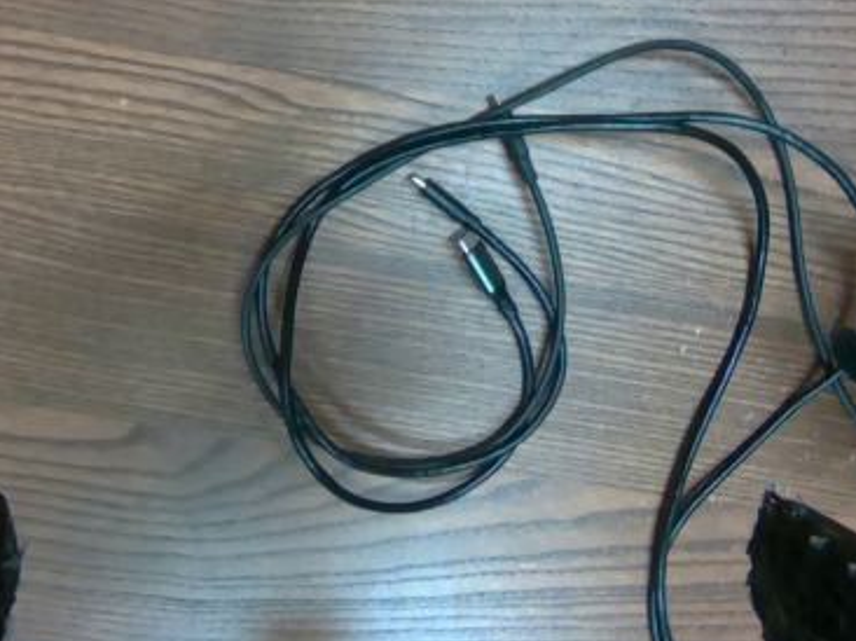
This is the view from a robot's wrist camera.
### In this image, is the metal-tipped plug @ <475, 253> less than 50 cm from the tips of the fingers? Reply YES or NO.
YES.

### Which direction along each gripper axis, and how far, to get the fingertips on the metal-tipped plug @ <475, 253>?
Right: 3.6 cm; down: 7.0 cm; forward: 23.0 cm.

